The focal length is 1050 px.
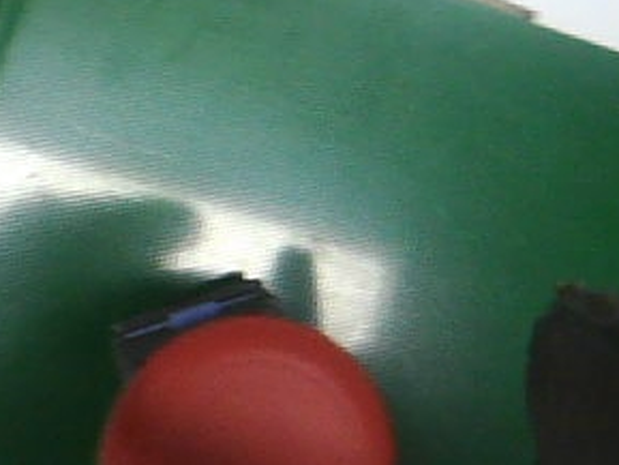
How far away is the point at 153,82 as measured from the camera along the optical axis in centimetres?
20.7

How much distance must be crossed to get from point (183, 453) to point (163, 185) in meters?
0.08

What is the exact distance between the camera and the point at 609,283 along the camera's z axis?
0.22 m

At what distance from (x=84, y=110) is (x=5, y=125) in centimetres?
1.6

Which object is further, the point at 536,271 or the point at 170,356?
the point at 536,271

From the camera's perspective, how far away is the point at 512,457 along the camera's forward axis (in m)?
0.22

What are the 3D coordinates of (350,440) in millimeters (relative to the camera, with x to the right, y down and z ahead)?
(5, 27, 145)

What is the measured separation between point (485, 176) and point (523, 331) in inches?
1.26

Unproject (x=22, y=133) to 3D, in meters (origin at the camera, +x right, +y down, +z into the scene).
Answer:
(-0.056, -0.019, 0.202)

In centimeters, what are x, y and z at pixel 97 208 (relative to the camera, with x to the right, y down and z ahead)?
(-4.2, -0.5, 20.5)

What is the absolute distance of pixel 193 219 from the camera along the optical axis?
0.21 metres

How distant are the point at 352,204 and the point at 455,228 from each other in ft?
0.07

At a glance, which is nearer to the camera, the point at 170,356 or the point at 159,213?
the point at 170,356

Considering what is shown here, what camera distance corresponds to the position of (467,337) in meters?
0.22

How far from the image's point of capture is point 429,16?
0.22 m

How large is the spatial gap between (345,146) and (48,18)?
6.5cm

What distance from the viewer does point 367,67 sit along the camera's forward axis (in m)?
0.21

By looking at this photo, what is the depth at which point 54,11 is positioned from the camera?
20.3cm

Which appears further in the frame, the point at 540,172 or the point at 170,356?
the point at 540,172

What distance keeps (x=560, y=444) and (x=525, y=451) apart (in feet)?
0.34

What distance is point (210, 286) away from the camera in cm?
20.2
